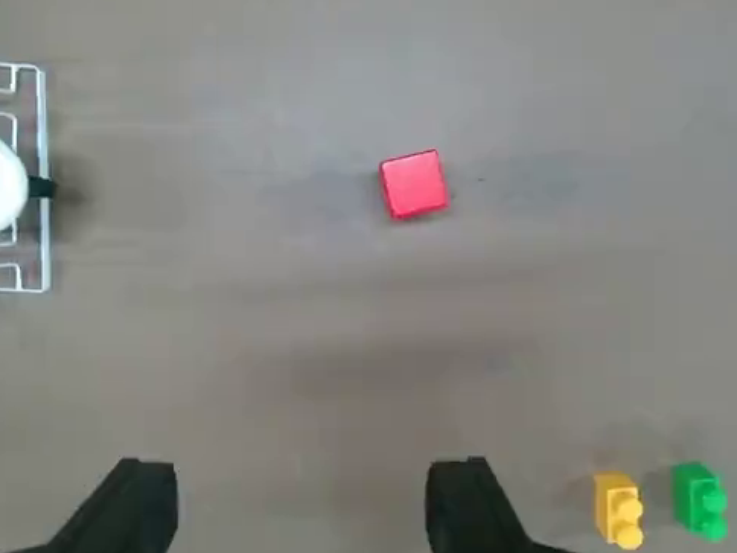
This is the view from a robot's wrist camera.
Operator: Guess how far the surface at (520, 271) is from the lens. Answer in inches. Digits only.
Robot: 24.2
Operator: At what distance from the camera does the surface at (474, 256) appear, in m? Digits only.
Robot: 0.612
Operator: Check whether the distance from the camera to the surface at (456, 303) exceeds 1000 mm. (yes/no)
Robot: no
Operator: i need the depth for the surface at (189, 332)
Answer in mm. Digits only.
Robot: 616
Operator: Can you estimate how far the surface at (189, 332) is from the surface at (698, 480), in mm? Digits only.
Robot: 553
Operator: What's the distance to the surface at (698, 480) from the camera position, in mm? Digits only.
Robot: 619
